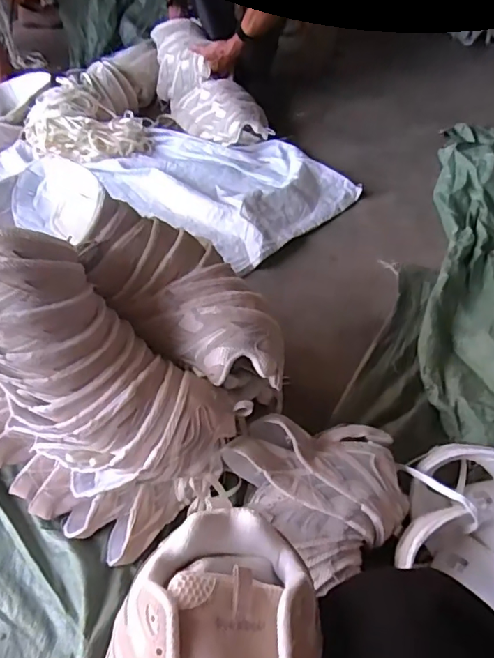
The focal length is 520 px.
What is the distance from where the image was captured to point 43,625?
68.9 centimetres

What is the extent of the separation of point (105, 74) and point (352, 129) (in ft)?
2.34

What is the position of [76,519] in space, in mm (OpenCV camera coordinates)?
(-250, 280, 766)

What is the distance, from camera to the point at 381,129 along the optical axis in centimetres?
149.2

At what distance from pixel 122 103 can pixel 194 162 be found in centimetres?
31.3

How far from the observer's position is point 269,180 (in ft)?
4.37

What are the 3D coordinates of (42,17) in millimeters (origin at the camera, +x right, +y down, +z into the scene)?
(-896, -1363, 2285)

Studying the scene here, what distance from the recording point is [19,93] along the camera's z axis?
153.2 cm

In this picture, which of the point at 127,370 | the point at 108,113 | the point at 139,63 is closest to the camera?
the point at 127,370

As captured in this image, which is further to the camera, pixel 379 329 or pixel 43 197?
pixel 379 329

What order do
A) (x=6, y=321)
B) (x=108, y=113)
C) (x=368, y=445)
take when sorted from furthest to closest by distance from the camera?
(x=108, y=113) → (x=368, y=445) → (x=6, y=321)

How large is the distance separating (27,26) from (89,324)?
2233mm

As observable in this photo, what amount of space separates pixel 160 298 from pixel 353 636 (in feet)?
1.53

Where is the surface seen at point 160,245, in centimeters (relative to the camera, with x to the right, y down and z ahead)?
(-11.4, -11.1, 68.9)

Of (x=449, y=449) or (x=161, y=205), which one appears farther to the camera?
(x=161, y=205)

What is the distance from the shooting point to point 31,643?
67.8cm

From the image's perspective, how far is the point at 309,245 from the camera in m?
1.15

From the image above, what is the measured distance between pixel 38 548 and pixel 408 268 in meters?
0.81

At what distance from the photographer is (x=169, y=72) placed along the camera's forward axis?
1.48m

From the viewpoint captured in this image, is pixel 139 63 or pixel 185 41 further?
pixel 139 63

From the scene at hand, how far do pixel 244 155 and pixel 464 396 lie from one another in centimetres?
89.1

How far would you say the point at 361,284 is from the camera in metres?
1.05

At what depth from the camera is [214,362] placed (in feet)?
2.11
